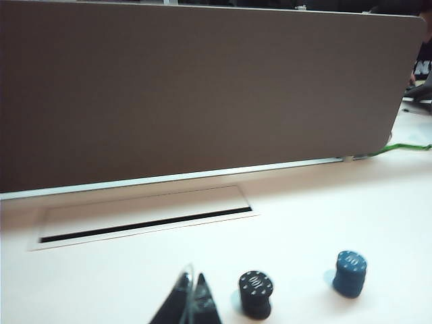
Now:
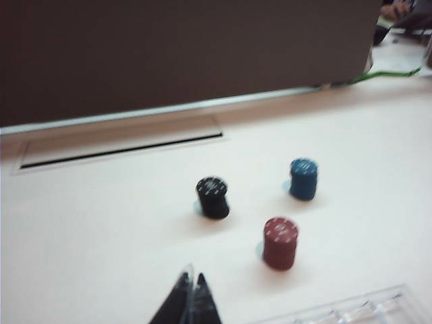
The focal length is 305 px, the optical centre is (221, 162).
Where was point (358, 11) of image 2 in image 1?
[384, 90]
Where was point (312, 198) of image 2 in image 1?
[358, 295]
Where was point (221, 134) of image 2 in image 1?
[250, 208]
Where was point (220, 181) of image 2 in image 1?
[266, 277]
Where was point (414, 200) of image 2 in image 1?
out of view
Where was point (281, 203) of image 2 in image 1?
[326, 300]
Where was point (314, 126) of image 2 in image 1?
[345, 203]
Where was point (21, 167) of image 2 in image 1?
[39, 241]
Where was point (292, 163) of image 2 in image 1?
[339, 255]
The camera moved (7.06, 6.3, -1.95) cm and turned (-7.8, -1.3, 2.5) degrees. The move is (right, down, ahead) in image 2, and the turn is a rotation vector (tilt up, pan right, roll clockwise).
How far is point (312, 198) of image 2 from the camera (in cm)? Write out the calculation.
Same point in image 1: (358, 295)
Lens distortion: small
With the camera's turn undone = (358, 295) rotated by (7.8, 1.3, -2.5) degrees = (364, 243)
Parallax in x = 364 - 312 = 52 px
Pixels from centre = 364 - 221 = 143 px
Depth = (focal length × move right - pixels from centre × move ahead) / parallax = (305 × 7.06 - 143 × (-1.95)) / 52 = (2153.3 - (-278.85)) / 52 = 2432.15 / 52 = 46.8 cm
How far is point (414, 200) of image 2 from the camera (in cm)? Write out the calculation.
Same point in image 1: out of view, so can't triangulate
Depth by eye ≈ 46.0 cm
